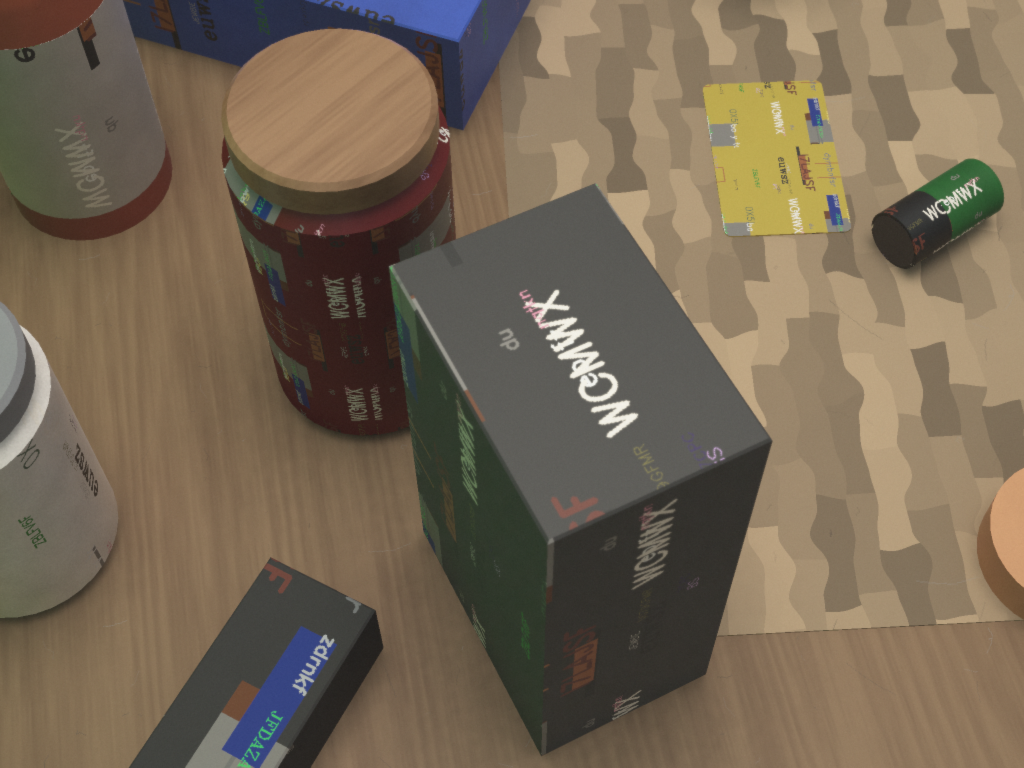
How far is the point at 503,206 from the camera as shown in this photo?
64.3 centimetres

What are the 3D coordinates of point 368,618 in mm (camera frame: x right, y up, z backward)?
(-48, -79, -506)

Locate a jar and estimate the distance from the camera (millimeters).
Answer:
(336, 211), 464 millimeters

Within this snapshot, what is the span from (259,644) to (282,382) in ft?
0.385

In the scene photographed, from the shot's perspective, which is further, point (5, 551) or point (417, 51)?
point (417, 51)

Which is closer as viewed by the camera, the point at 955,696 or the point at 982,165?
the point at 955,696

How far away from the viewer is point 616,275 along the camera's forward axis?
41.5cm

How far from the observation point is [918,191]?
2.020 ft

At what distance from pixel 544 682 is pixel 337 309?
0.470 ft

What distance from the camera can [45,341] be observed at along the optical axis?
1.995 feet

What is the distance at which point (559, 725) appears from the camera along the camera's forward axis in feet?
1.629

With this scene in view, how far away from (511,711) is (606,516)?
17.1cm

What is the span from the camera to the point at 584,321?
40.7 centimetres

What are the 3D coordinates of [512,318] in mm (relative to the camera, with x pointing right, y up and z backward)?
(0, 18, -407)

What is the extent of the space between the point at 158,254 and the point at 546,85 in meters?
0.189

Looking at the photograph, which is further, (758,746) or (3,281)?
(3,281)

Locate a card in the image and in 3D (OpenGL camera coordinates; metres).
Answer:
[775, 159], at (0.115, 0.098, -0.654)

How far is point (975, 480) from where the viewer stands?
1.873ft

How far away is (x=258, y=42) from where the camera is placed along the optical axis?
666 mm
